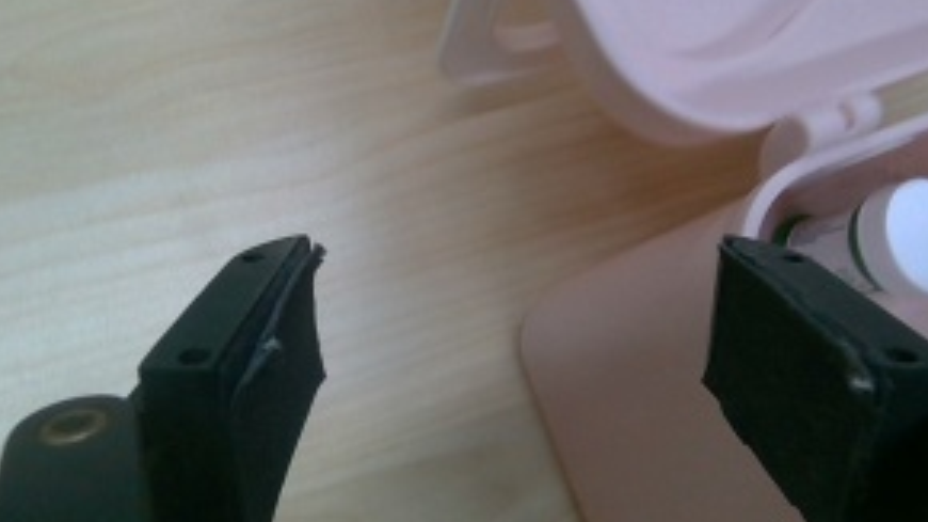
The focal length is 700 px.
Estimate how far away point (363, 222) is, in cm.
23.8
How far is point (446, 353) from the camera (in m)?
0.23
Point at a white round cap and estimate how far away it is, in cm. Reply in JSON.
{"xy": [916, 228], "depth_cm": 22.8}
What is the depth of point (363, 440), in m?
0.22
